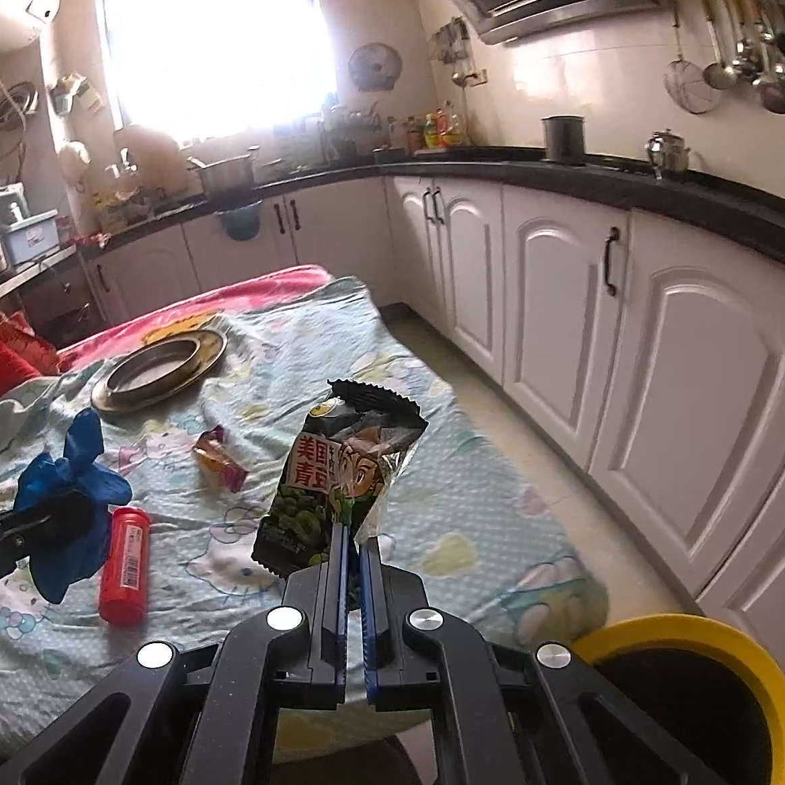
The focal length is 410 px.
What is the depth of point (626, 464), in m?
0.701
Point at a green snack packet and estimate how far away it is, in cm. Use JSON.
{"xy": [354, 441], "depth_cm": 13.7}
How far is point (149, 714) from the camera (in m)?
0.051
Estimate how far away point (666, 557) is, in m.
0.612
